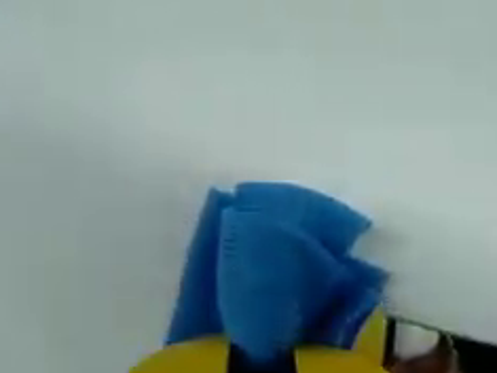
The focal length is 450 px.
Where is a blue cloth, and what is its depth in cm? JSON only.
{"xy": [271, 278], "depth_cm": 10.2}
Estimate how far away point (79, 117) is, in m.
0.169
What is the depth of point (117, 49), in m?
0.170
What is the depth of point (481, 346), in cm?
11.0
